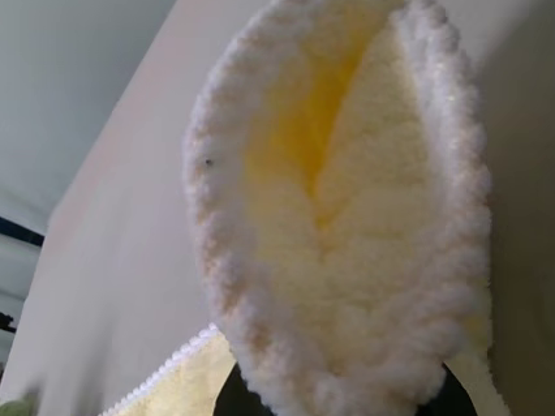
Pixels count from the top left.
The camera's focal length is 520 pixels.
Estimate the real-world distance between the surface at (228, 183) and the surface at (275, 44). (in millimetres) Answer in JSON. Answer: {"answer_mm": 33}
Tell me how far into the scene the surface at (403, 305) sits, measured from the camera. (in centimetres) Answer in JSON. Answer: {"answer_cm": 6.9}
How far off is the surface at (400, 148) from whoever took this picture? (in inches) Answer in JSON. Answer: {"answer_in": 3.9}
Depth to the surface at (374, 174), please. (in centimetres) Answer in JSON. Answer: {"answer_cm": 9.8}
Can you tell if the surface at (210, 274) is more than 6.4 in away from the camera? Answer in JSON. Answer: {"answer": false}
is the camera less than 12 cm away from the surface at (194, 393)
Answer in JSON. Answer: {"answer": false}
